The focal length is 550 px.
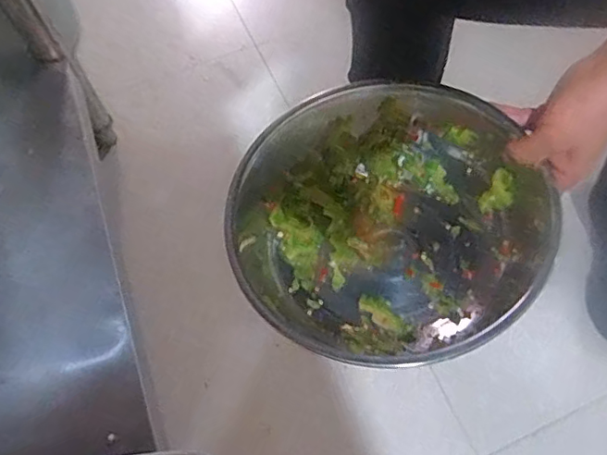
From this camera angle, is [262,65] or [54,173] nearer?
[54,173]

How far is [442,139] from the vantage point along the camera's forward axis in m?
0.52

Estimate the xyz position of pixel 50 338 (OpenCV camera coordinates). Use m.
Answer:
(-0.260, 0.115, 0.590)

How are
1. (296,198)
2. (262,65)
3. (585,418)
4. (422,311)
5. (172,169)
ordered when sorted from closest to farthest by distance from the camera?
(422,311) < (296,198) < (585,418) < (172,169) < (262,65)

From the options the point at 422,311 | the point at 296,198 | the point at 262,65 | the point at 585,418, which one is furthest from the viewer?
the point at 262,65

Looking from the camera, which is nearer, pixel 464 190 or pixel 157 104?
pixel 464 190

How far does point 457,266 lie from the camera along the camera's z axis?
49.4 centimetres

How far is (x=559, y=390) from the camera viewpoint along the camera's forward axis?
68.1 cm

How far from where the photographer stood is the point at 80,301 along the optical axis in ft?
2.02

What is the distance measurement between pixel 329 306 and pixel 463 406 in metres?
0.31

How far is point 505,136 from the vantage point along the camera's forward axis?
1.554 feet

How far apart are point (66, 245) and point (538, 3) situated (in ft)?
1.76

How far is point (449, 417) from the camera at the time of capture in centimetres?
67.7

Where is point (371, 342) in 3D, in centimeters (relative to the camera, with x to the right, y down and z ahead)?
(5.6, 9.5, 45.4)

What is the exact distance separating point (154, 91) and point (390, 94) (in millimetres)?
626

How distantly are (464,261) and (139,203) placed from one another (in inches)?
21.29

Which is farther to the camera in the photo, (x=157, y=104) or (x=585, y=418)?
(x=157, y=104)

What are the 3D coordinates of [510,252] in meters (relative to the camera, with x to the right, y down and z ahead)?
(0.180, 0.021, 0.470)

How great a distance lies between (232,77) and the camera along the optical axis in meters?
0.99

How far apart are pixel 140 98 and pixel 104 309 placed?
1.635 feet

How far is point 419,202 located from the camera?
1.730 ft

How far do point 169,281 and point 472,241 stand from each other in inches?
17.54

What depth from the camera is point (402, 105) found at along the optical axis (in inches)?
20.62
